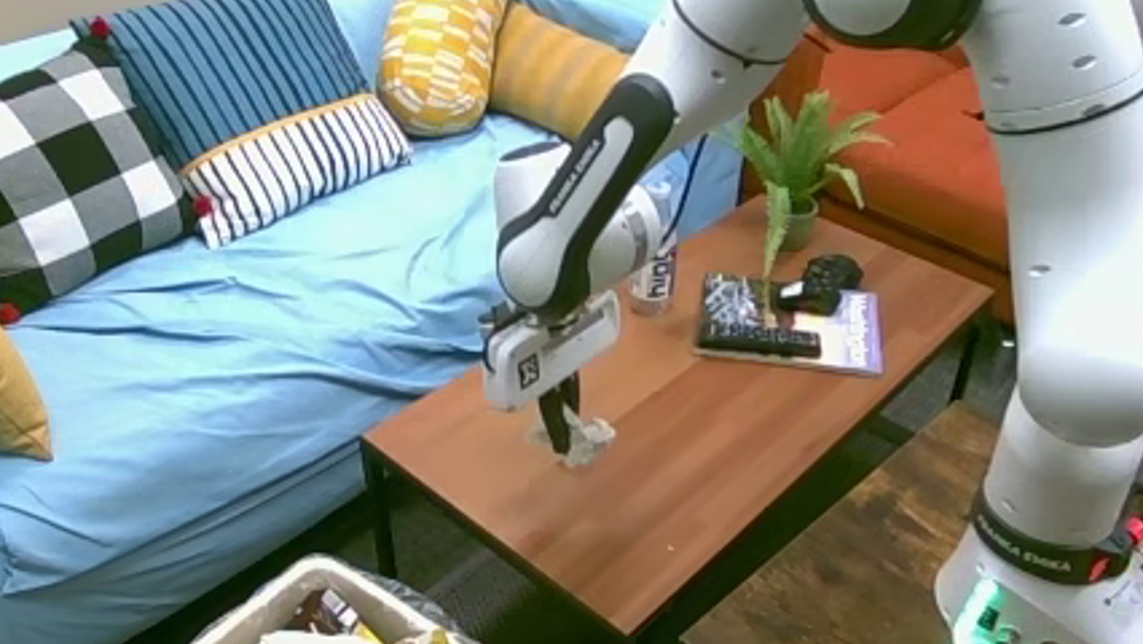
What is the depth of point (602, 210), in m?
0.904
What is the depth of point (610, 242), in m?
0.975
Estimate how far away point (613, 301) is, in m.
1.188
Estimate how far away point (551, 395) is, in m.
1.149
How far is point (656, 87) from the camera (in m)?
0.853
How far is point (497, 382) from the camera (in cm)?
107.8
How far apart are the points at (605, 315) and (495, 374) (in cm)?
17.1
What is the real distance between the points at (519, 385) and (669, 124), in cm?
34.8
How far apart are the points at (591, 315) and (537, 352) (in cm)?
9.4
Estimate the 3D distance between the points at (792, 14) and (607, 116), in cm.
16.6
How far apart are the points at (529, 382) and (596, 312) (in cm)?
12.8
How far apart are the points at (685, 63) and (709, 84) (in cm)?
2.6
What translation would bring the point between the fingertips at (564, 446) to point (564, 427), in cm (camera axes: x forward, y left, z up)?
-2.7, 0.0, 2.4
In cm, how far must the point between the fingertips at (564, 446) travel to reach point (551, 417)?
4.9
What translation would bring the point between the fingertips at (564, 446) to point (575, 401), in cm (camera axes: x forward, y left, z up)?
-1.9, -1.2, 5.3
